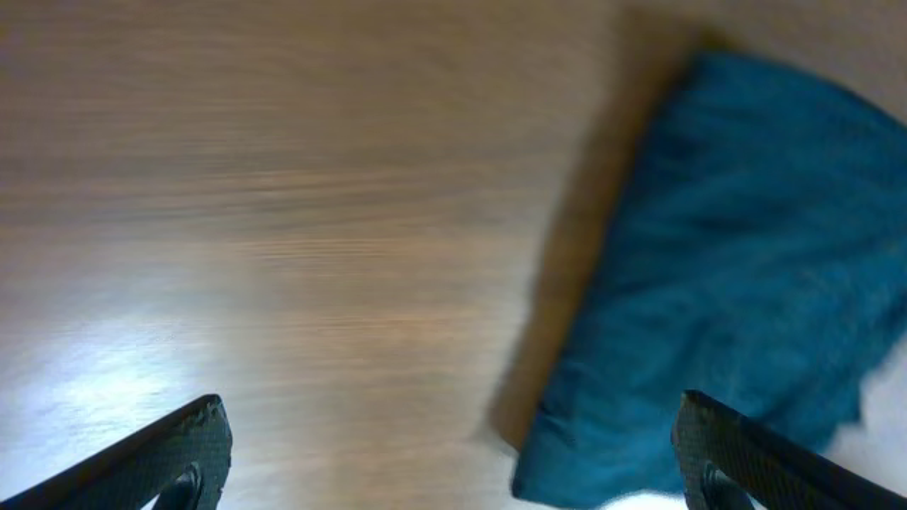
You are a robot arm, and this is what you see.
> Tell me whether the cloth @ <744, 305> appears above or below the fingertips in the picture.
Above
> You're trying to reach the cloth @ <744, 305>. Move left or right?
Right
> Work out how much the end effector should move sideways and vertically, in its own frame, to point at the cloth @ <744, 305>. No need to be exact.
Right: 0.17 metres, down: 0.07 metres
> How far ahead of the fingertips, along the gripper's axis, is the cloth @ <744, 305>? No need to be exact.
Around 0.16 metres
